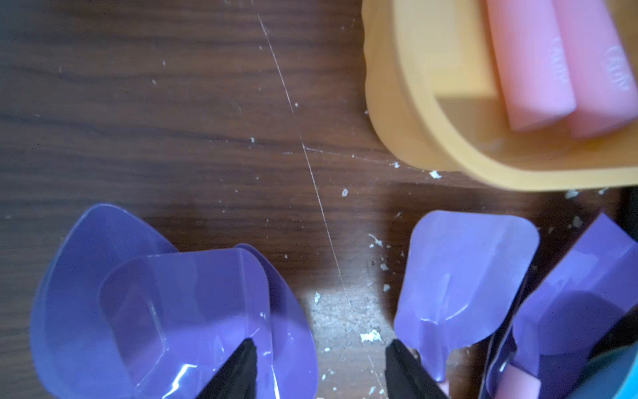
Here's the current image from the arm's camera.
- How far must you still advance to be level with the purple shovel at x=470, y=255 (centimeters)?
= 4.7
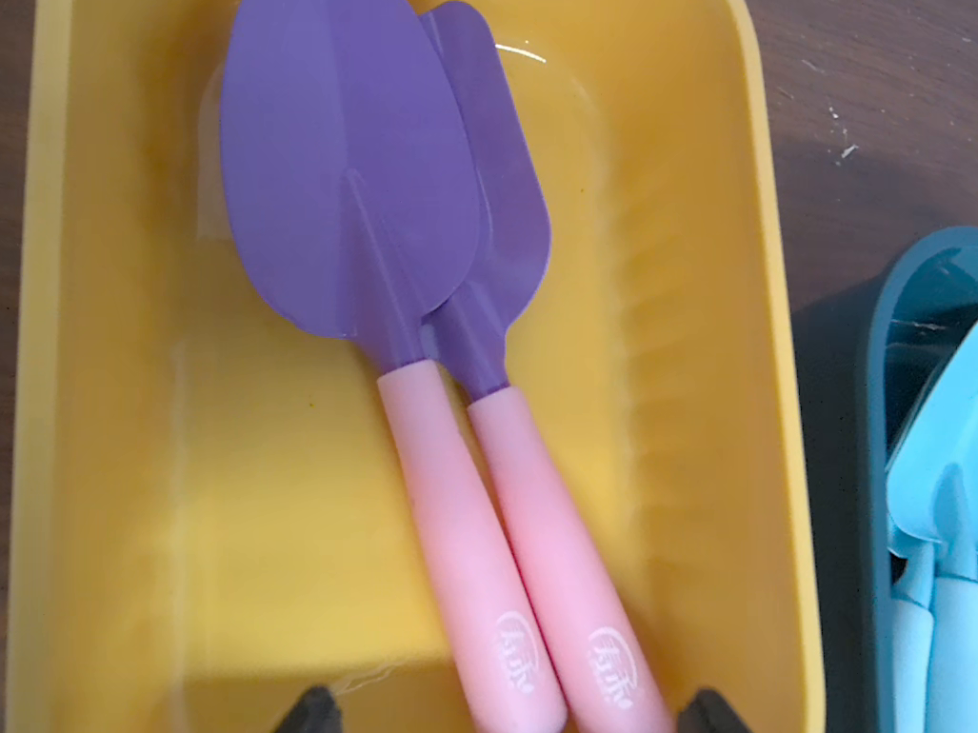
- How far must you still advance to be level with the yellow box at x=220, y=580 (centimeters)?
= 6.0
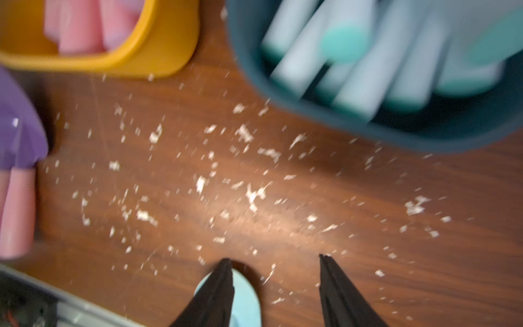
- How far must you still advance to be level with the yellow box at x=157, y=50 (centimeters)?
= 10.7
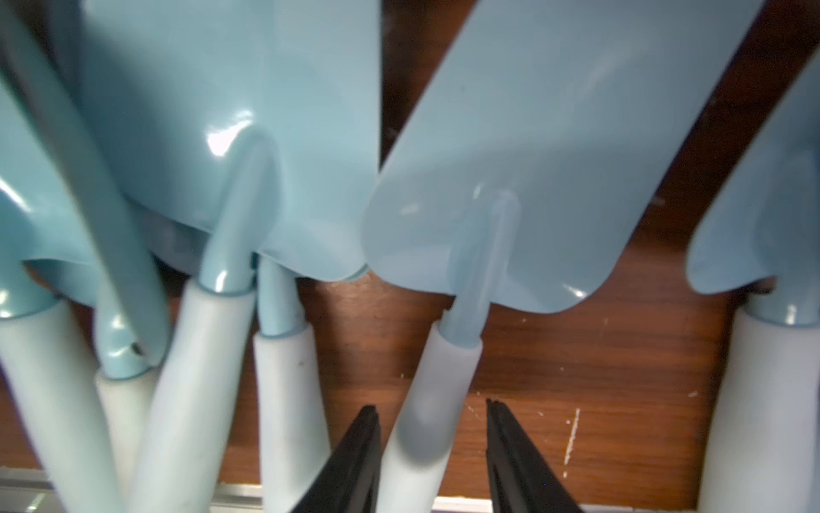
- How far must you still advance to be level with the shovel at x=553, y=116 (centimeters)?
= 1.7
